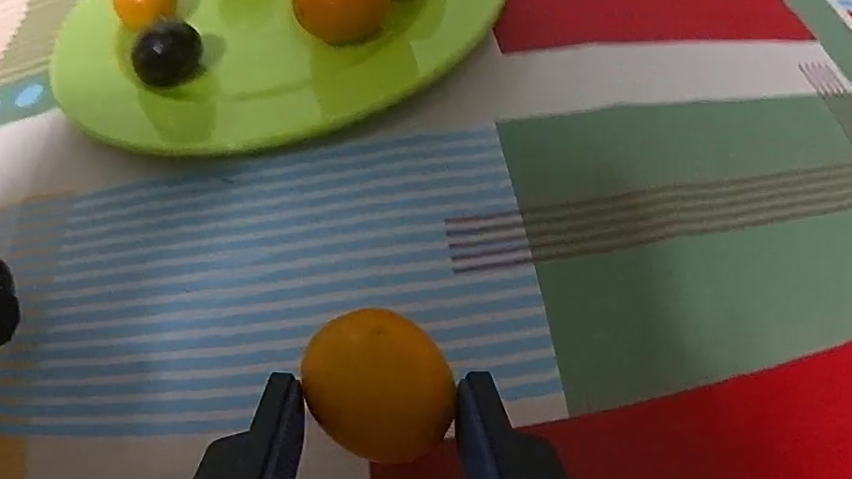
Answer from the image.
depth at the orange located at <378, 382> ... 11.3cm
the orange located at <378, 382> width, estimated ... 3.0cm
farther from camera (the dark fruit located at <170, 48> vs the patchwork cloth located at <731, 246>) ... The dark fruit
